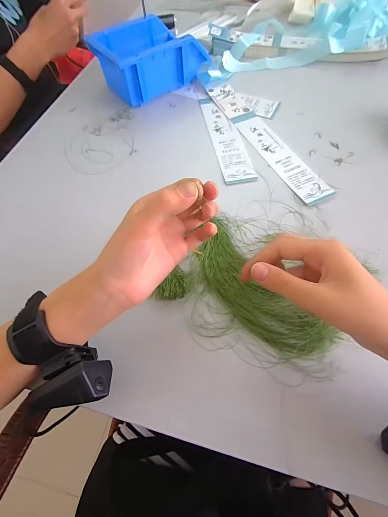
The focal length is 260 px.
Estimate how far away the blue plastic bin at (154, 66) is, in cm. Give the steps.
Opposite edges: (107, 85), (200, 44)
True size ≈ 18.5 cm
Apparent size = √((200 − 107)² + (85 − 44)²) = 102 px
Depth = focal length × true size ÷ apparent size = 260 × 18.5 ÷ 102 = 47.2 cm
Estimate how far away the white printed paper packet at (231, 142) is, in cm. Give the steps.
Opposite edges: (207, 99), (235, 184)
True size ≈ 14.6 cm
Apparent size = √((235 − 207)² + (184 − 99)²) = 89 px
Depth = focal length × true size ÷ apparent size = 260 × 14.6 ÷ 89 = 42.7 cm
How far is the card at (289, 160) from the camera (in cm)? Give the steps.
Opposite edges: (237, 117), (323, 200)
True size ≈ 18.4 cm
Apparent size = √((323 − 237)² + (200 − 117)²) = 120 px
Depth = focal length × true size ÷ apparent size = 260 × 18.4 ÷ 120 = 39.9 cm
